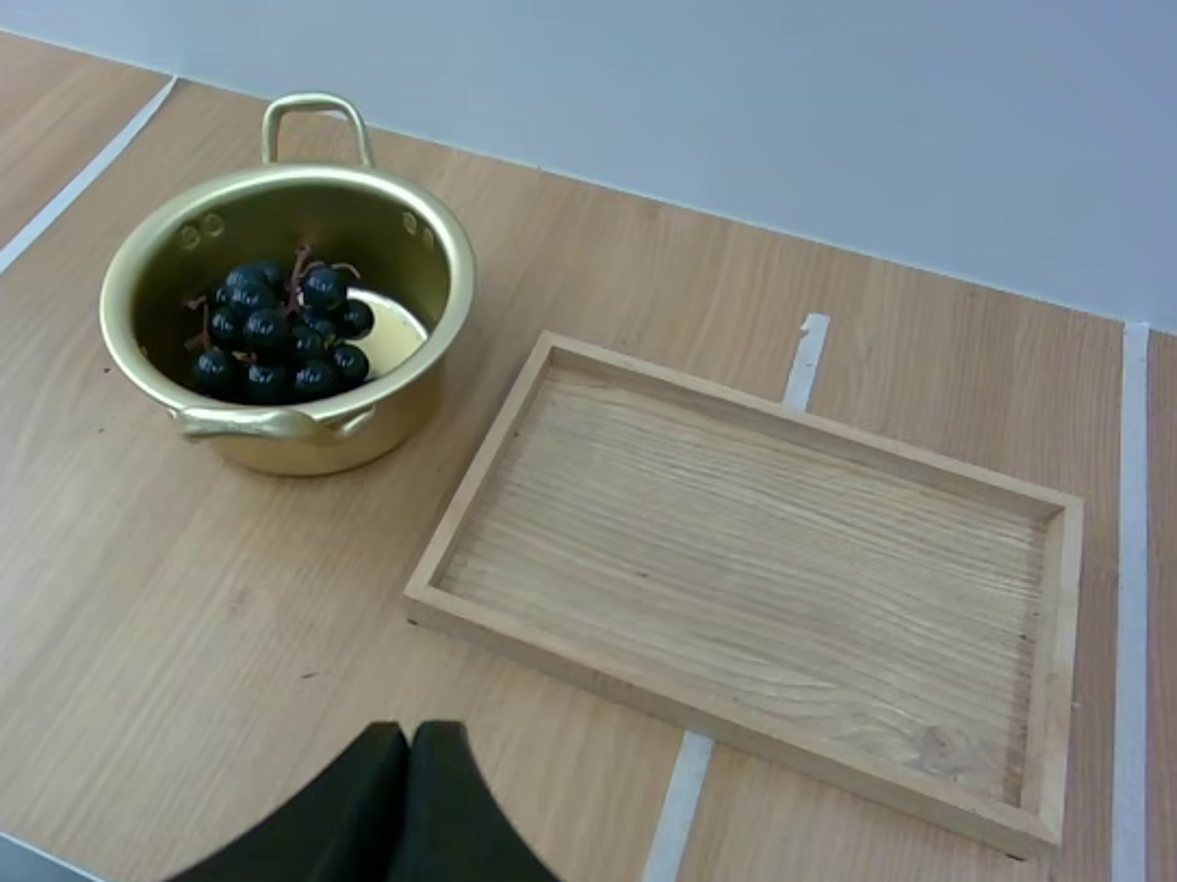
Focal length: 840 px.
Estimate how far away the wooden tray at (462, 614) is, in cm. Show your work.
Physical size ≈ 26.2 cm
Edge pixels: (475, 455), (1069, 686)
Size in pixels = √((1069 − 475)² + (686 − 455)²) = 637 px
Depth = focal length × physical size / size in pixels = 840 × 26.2 / 637 = 34.5 cm
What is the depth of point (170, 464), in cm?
41.2
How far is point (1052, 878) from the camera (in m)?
0.316
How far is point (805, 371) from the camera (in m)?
0.442
